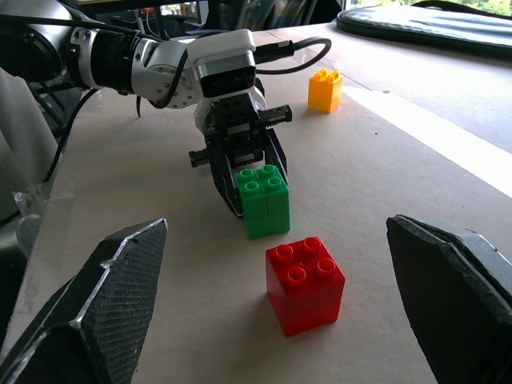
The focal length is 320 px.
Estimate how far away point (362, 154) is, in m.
0.304
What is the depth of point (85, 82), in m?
0.323
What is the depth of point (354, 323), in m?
0.170
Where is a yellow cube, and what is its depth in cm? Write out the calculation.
Location: (324, 95)
Edge pixels: (322, 111), (327, 71)
Span in the image = √((327 - 322)² + (111 - 71)²) = 40 px
Physical span ≈ 4.6 cm
Depth = focal length · physical span / span in the image = 320 · 4.6 / 40 = 36.8 cm
